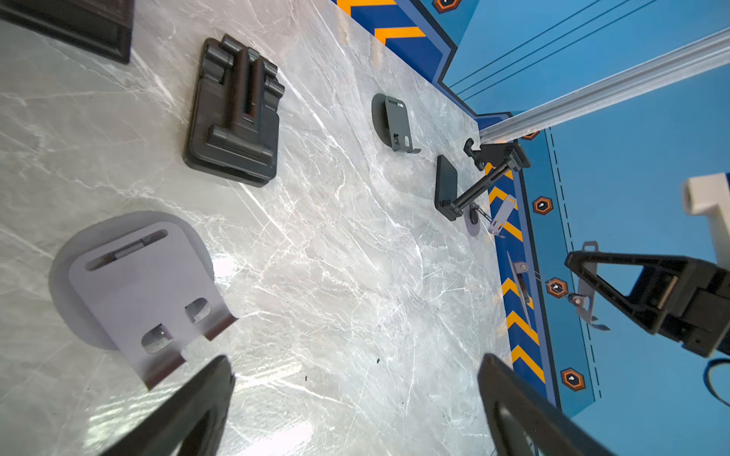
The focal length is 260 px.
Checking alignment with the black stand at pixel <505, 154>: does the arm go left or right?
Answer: right
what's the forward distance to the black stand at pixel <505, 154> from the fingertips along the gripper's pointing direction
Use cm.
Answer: 36.1 centimeters
